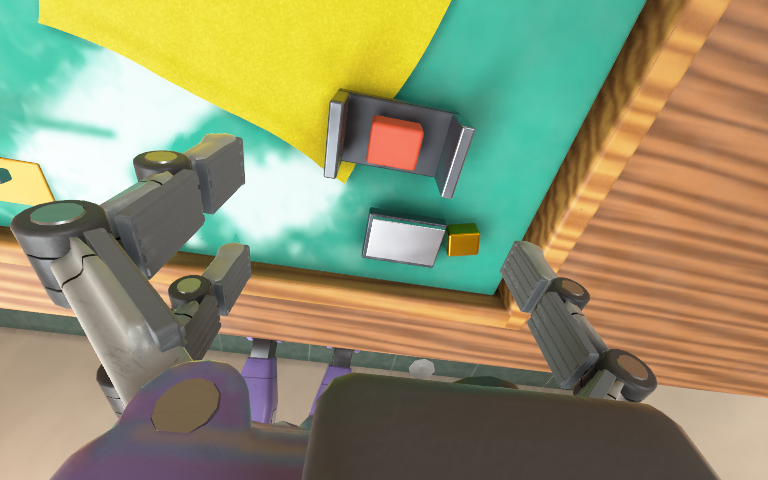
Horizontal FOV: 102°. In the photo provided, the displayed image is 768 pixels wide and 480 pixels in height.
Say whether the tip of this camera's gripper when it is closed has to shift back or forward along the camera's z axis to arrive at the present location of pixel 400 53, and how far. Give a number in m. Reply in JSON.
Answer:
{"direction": "forward", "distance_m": 0.082}

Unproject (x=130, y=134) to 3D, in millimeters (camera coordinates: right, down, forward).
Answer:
(-222, -92, 274)

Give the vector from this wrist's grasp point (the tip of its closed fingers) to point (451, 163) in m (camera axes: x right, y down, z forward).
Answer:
(0.050, -0.055, 0.077)

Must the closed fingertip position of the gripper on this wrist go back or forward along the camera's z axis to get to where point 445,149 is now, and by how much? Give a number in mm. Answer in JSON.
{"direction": "forward", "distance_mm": 99}

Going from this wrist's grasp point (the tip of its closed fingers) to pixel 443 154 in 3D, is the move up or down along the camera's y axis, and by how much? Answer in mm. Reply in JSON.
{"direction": "up", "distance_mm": 68}

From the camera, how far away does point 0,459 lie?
3.716 ft

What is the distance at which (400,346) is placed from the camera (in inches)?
18.89

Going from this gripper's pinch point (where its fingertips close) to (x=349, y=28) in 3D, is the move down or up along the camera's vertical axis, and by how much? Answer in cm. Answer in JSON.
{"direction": "up", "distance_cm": 15.2}

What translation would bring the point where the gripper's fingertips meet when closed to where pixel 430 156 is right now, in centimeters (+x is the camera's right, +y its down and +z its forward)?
(4.0, -7.0, 11.4)

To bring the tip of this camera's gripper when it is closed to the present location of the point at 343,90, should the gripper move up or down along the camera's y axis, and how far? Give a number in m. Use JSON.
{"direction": "up", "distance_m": 0.114}

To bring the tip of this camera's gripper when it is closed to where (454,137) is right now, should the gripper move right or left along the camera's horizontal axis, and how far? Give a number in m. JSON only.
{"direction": "right", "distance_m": 0.053}

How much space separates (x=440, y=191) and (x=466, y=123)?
0.174 feet

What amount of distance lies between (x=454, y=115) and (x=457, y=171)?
47mm

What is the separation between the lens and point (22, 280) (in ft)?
1.332

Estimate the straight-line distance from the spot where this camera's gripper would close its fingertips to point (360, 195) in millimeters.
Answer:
160

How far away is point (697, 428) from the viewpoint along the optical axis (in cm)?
129.3

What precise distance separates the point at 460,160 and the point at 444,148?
3.3cm

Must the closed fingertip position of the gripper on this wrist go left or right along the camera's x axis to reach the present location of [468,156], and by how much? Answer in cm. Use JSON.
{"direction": "right", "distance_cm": 7.7}

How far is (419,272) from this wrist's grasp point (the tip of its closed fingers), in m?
0.215

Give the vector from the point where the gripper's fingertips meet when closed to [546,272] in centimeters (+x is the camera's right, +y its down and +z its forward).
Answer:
(7.0, 1.6, -2.0)
